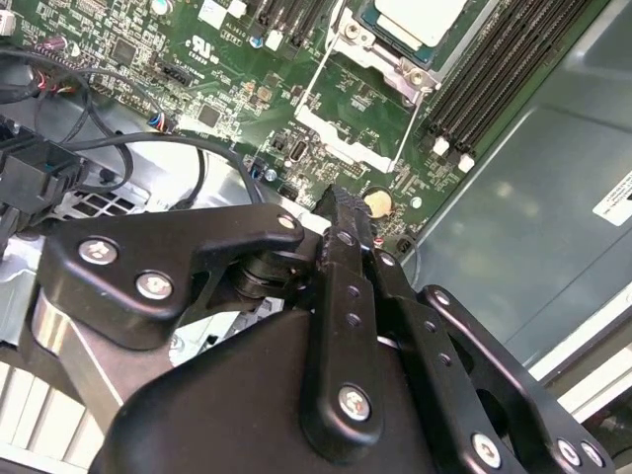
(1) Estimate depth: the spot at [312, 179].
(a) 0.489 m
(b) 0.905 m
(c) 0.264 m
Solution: c
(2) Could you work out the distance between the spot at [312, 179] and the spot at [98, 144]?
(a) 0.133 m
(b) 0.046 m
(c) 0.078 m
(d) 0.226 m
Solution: a
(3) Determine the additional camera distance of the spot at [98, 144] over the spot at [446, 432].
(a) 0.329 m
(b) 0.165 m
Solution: b
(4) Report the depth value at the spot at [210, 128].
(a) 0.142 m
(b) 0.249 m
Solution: b
